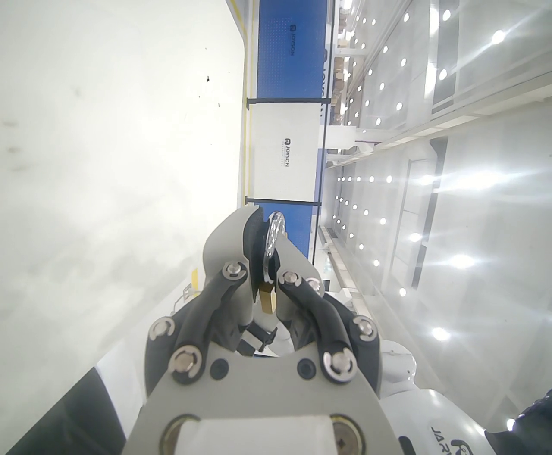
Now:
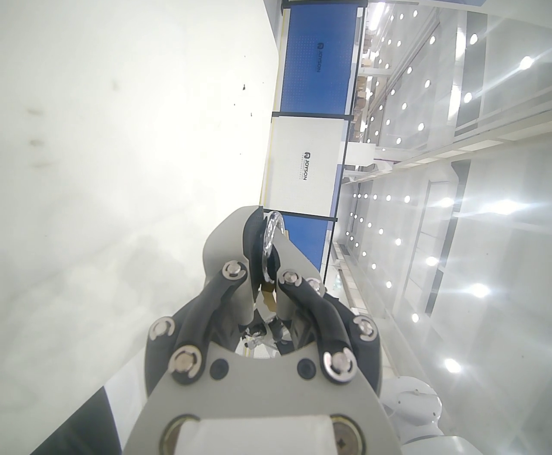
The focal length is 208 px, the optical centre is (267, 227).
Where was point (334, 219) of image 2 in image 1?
[318, 203]
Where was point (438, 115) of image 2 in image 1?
[415, 93]
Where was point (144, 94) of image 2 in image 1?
[106, 96]
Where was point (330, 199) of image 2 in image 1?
[313, 184]
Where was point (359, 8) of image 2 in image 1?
out of view
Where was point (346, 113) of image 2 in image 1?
[323, 96]
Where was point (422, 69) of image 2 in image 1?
[398, 47]
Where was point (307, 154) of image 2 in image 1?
[287, 140]
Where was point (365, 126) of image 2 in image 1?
[345, 108]
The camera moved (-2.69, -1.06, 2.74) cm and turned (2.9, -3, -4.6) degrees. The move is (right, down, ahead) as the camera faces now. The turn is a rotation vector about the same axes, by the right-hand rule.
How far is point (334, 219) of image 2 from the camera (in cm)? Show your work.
Match in image 1: (318, 203)
Lens distortion: small
Corrected for the turn = (318, 203) rotated by (-2.9, 3, 4.6) degrees = (331, 218)
Shift in x = 331 − 334 = -3 px, too small to triangulate
Depth ≈ 292.7 cm
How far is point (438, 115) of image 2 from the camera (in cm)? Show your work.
Match in image 1: (415, 93)
Lens distortion: too large to triangulate
Depth ≈ 459.5 cm
